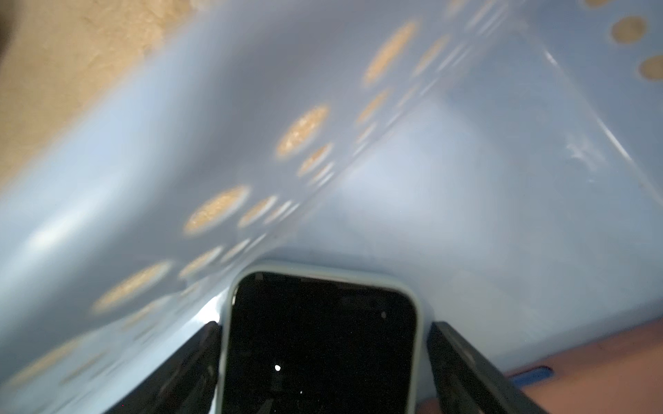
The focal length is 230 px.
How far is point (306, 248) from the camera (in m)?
0.096
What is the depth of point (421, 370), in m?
0.097
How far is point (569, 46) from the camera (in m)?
0.089
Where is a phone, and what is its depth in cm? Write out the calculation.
Pixel: (321, 345)
Endpoints: (223, 338), (421, 338)
Apparent size = 421 − 223 = 198 px
Physical size ≈ 7.4 cm
Distance = focal length × physical size ÷ apparent size = 230 × 7.4 ÷ 198 = 8.6 cm
